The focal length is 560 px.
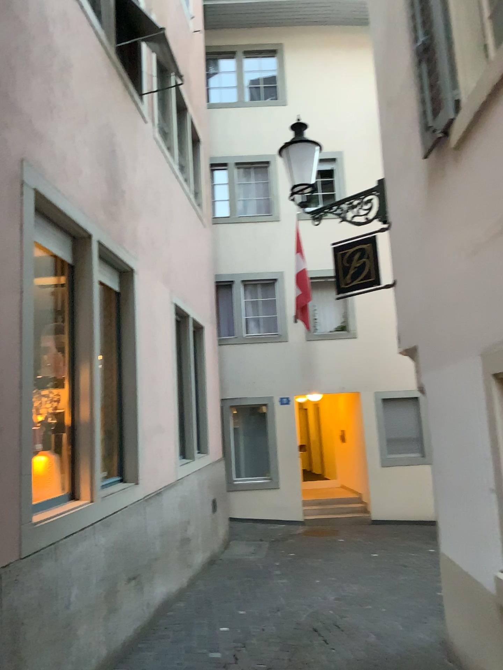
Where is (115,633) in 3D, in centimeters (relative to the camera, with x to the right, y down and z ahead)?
(-100, 226, 412)

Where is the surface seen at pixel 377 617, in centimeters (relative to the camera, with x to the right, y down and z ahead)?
(108, 247, 475)

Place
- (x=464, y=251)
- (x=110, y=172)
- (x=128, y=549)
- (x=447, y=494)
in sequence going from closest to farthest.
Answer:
(x=464, y=251)
(x=447, y=494)
(x=128, y=549)
(x=110, y=172)

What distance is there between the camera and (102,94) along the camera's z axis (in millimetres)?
4949

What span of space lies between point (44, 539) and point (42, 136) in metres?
2.51

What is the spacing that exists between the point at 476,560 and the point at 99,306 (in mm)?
3284

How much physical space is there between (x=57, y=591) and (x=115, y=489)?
4.14 feet

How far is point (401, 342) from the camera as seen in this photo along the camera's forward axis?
193 inches

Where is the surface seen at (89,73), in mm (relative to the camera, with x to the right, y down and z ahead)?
(-1346, -2125, 4656)

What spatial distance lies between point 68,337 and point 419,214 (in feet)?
9.29

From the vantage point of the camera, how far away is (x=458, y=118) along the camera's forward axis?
122 inches

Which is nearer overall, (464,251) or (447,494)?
(464,251)

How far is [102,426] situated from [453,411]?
2.69 metres

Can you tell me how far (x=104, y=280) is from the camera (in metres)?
4.74

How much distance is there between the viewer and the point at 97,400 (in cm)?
430

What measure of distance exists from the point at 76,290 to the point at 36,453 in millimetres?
1238

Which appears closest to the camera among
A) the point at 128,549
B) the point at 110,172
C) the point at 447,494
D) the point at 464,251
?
the point at 464,251

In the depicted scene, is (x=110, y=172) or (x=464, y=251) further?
(x=110, y=172)

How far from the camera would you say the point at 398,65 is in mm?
4461

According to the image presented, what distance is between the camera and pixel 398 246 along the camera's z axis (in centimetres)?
475

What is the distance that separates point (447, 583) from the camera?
3871 mm

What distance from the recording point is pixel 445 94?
323 centimetres

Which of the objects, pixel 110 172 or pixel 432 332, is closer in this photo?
pixel 432 332
